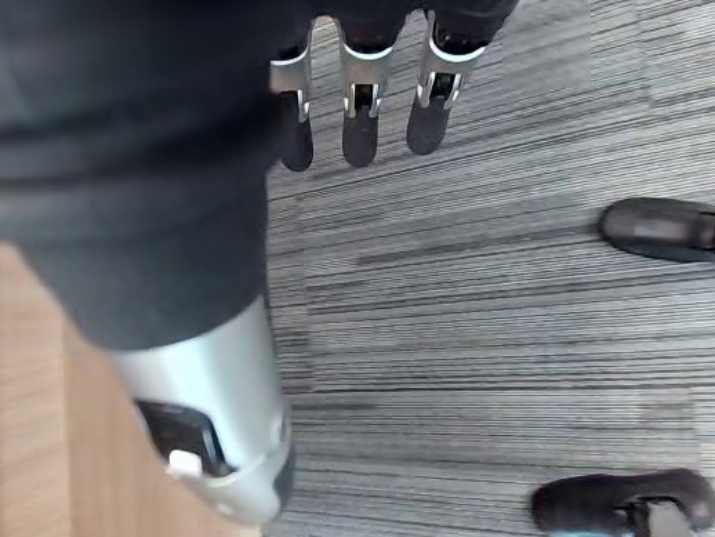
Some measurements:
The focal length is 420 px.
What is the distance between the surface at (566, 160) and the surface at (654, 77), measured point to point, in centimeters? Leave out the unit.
13.3
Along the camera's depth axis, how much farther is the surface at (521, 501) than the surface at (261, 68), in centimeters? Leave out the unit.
52.4
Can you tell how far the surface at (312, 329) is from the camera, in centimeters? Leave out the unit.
68.3
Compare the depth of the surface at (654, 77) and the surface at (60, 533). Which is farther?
surface at (60, 533)
